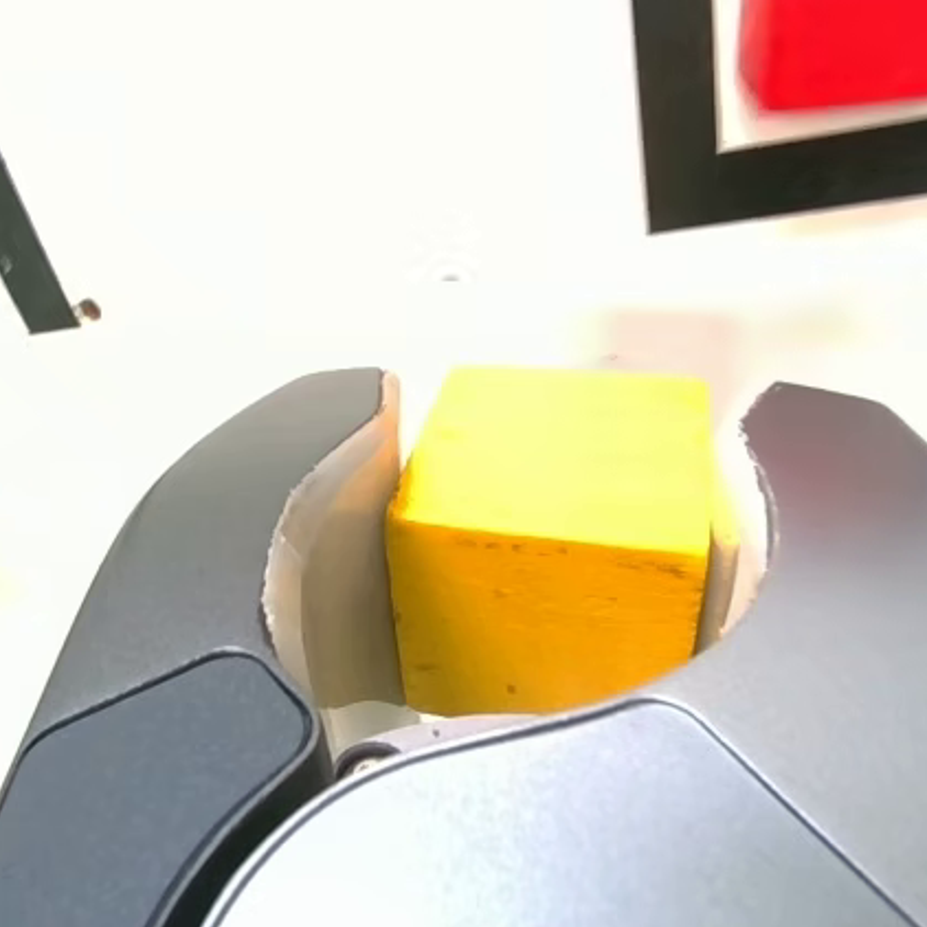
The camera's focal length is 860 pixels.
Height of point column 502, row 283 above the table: 0.0 cm
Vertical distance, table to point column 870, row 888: 18.7 cm
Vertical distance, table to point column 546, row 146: 0.0 cm
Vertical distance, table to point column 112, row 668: 17.4 cm
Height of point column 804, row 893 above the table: 18.8 cm
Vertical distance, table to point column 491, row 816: 18.5 cm
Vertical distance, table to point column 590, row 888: 18.9 cm
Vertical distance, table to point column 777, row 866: 18.7 cm
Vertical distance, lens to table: 21.9 cm
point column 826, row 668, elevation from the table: 17.0 cm
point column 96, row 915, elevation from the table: 19.4 cm
